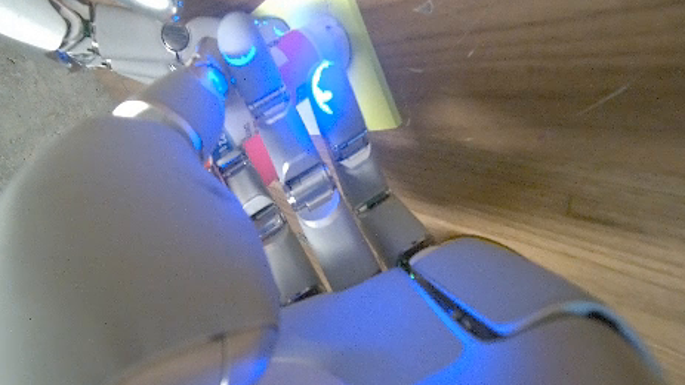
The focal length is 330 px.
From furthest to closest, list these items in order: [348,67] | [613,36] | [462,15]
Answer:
[348,67] > [462,15] > [613,36]

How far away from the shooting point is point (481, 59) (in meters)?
0.127

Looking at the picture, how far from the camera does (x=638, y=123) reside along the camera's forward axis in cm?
11.0

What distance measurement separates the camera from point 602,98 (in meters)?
0.111

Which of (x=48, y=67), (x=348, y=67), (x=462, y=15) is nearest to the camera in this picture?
(x=462, y=15)

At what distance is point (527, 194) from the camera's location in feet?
0.486

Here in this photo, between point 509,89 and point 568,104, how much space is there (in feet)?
0.059

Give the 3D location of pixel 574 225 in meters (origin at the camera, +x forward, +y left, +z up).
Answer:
(0.143, -0.090, -0.013)

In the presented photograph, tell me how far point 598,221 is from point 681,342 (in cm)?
5.7

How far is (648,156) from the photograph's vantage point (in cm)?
11.3

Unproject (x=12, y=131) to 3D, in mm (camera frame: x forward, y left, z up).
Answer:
(663, 743, 128)

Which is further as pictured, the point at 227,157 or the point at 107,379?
the point at 227,157

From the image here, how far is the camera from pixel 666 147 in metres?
0.109

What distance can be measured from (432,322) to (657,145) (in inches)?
3.66

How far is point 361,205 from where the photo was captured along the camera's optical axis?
13.2 cm

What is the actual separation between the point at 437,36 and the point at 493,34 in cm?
2.0

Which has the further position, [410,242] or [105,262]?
[410,242]

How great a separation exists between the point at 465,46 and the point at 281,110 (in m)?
0.069

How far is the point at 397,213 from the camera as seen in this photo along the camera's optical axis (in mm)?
127

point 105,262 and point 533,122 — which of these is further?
point 533,122

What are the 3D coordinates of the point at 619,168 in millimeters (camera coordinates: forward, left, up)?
(120, -88, 7)

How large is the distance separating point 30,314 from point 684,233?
0.552 ft

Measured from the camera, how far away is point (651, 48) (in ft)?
0.322
